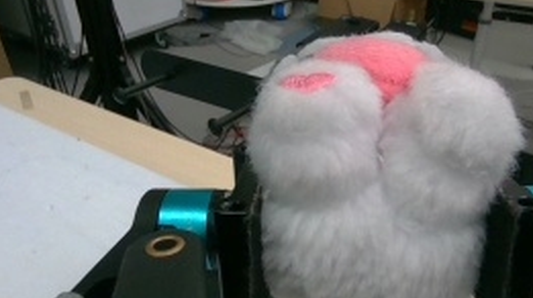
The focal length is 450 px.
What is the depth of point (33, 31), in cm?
121.2
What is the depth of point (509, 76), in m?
2.350
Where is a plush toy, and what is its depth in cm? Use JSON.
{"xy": [384, 133], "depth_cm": 8.4}
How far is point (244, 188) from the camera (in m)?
0.087
